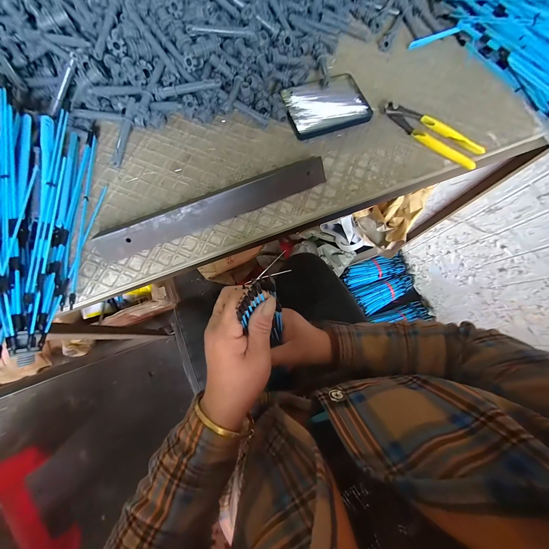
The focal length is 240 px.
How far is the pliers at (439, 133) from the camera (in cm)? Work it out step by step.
Edge pixels: (383, 107), (476, 164)
True span parallel to the image plane ≈ 17.4 cm
Apparent span = √((476 − 383)² + (164 − 107)²) = 109 px
Depth = focal length × true span ÷ apparent span = 240 × 17.4 ÷ 109 = 38.3 cm
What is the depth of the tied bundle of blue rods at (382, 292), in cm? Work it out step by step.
Edge pixels: (358, 304), (413, 282)
True span parallel to the image plane ≈ 25.9 cm
Apparent span = √((413 − 358)² + (304 − 282)²) = 59 px
Depth = focal length × true span ÷ apparent span = 240 × 25.9 ÷ 59 = 105.4 cm
